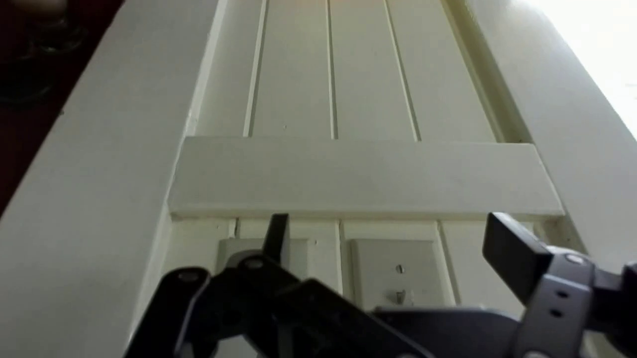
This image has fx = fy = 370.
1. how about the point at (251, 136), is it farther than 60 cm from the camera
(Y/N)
N
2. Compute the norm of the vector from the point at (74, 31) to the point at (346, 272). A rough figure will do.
The vector from the point at (74, 31) to the point at (346, 272) has a length of 42 cm.
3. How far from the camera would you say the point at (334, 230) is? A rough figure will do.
Measured from the camera, the point at (334, 230) is 29 cm away.
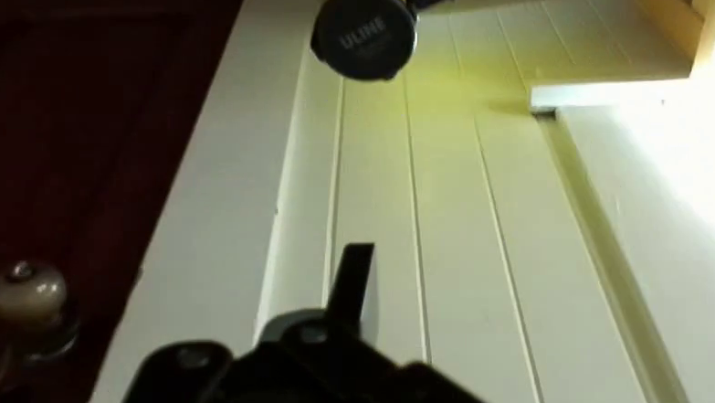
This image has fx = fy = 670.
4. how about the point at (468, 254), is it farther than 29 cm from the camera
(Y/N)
Y
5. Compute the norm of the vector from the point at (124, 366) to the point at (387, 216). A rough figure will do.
The vector from the point at (124, 366) to the point at (387, 216) has a length of 27 cm.
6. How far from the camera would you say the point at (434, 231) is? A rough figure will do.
Measured from the camera, the point at (434, 231) is 65 cm away.
